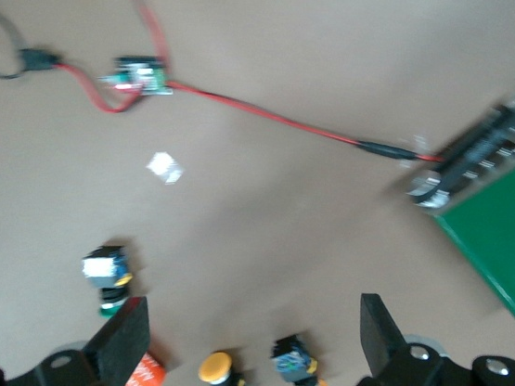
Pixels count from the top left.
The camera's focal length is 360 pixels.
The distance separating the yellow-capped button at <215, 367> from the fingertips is 0.331 m.
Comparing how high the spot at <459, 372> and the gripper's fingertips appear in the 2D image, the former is lower.
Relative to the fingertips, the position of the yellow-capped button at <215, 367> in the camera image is lower.
